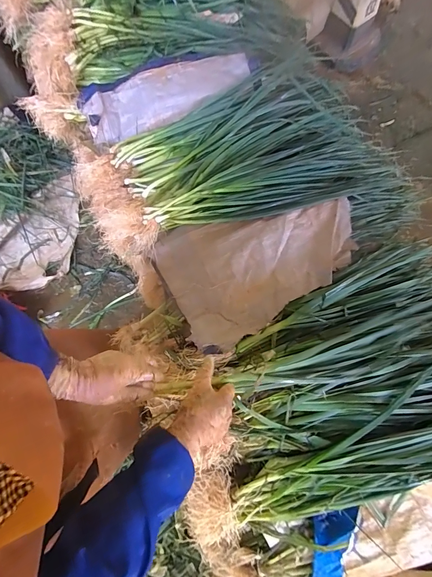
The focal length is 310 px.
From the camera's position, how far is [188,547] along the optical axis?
1045 millimetres

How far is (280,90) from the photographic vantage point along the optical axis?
922mm

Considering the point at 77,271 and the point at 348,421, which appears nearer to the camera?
the point at 348,421

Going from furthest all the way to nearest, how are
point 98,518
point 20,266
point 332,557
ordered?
1. point 20,266
2. point 332,557
3. point 98,518

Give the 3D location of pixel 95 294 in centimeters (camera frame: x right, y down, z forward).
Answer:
(-54.7, 2.6, 142.7)

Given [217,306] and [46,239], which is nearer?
[217,306]

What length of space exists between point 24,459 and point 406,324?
29.49 inches

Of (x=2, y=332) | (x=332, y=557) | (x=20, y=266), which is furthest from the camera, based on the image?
(x=20, y=266)

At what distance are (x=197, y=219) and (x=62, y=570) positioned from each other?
738 millimetres

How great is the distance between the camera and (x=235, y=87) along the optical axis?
92.0cm

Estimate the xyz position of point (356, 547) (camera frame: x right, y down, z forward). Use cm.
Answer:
(29.9, 55.0, 66.8)

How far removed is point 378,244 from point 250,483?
2.333ft

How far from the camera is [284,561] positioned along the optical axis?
69.3 centimetres

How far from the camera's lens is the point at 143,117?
0.903 m

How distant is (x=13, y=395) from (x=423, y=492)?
0.856 meters

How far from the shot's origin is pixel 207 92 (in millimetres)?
933

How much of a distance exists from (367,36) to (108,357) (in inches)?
82.05

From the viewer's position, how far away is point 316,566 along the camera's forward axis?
2.126 feet

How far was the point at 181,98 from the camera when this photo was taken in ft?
3.047

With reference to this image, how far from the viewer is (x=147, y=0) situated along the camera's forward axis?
983 millimetres

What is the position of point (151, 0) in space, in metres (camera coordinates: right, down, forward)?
(-0.201, -0.902, 0.986)

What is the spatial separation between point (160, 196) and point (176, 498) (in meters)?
0.719

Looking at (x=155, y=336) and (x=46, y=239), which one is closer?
(x=155, y=336)
